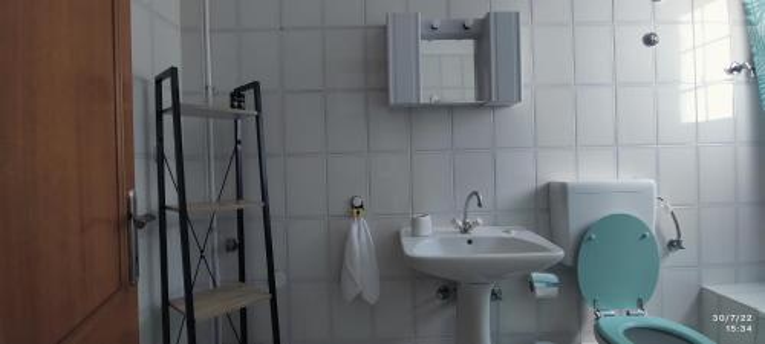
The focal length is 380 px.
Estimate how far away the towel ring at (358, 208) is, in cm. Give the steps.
Edge pixels: (356, 195), (358, 217)
Physical size ~ 8.6 cm
Size in pixels = sqrt((358 - 356)**2 + (217 - 195)**2) = 22 px
Distance from the camera = focal length * physical size / size in pixels = 380 * 8.6 / 22 = 148.5 cm
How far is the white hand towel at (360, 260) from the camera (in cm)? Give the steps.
Edge pixels: (363, 216), (363, 299)
Physical size ~ 31.3 cm
Size in pixels = 299 - 216 = 83 px
Distance from the camera = focal length * physical size / size in pixels = 380 * 31.3 / 83 = 143.3 cm
